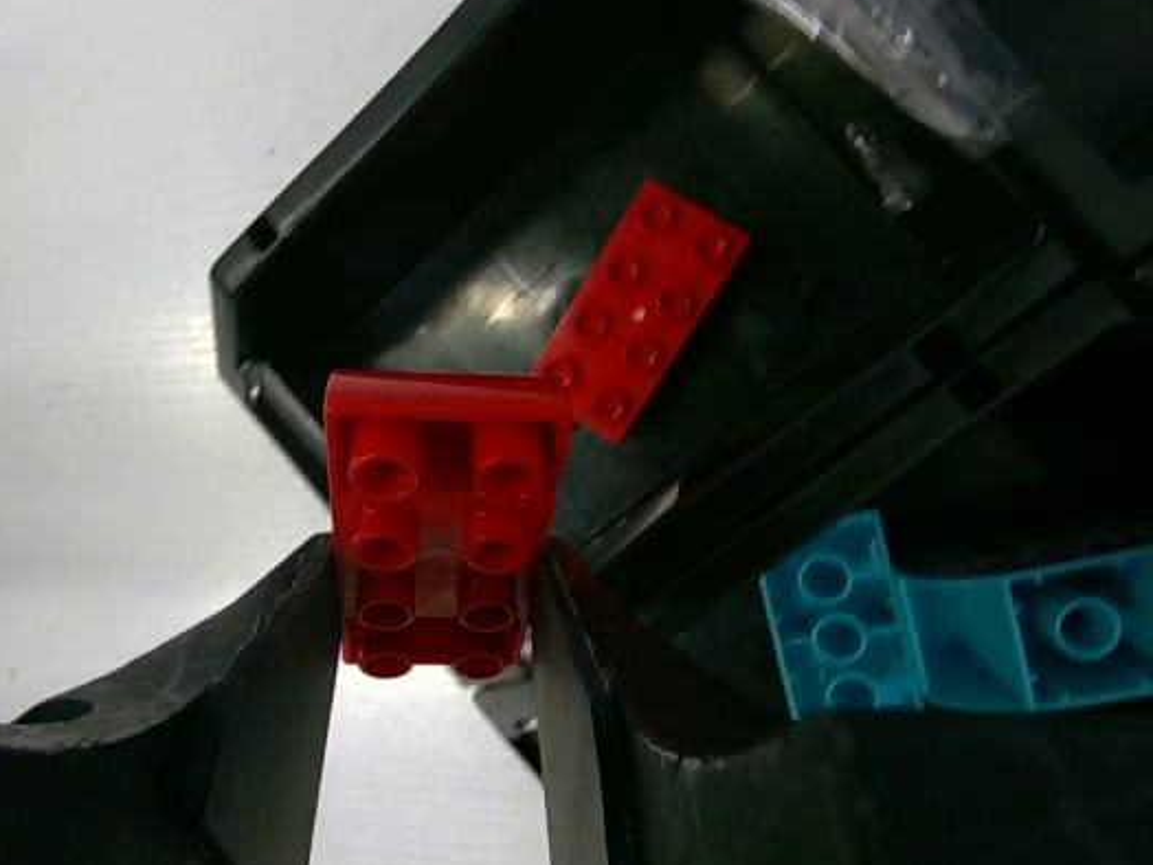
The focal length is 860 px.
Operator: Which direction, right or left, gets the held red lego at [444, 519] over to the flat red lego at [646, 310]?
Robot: right
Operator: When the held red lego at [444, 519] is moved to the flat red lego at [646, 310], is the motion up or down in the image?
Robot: up
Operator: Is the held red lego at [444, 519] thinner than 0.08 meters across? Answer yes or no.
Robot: yes
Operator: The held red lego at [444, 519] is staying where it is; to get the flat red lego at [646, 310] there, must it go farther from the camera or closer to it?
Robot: closer
